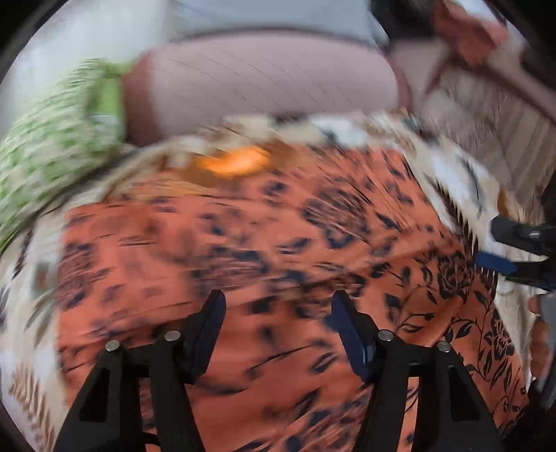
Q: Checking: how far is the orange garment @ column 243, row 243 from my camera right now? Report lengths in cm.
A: 21.4
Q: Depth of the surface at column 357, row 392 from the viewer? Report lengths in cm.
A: 12.7
